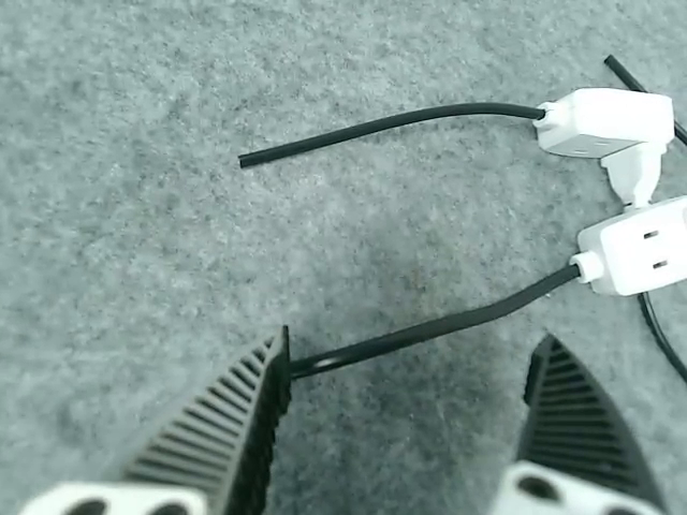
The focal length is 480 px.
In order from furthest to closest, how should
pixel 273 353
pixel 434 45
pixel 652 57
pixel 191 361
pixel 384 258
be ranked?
pixel 652 57
pixel 434 45
pixel 384 258
pixel 191 361
pixel 273 353

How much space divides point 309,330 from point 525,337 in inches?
3.27

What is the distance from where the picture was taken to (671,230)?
182mm

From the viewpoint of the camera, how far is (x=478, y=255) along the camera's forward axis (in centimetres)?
18.5

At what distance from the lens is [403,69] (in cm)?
20.3

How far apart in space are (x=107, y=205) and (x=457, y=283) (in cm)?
12.1

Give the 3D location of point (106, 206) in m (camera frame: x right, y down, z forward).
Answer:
(-0.071, -0.016, 0.148)

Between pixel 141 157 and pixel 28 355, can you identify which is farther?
pixel 141 157

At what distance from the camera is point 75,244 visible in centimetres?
14.1

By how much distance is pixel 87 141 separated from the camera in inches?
5.96

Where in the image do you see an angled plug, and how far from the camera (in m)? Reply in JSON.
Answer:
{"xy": [603, 120], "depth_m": 0.193}

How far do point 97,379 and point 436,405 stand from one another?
10.4cm

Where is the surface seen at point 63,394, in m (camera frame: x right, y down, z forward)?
(-0.074, 0.036, 0.129)

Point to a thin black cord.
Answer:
[429, 327]

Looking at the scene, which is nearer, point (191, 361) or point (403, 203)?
point (191, 361)

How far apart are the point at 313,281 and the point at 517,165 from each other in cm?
10.7

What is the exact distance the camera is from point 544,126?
0.672 feet

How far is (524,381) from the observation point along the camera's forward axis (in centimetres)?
17.5

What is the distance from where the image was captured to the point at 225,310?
150mm
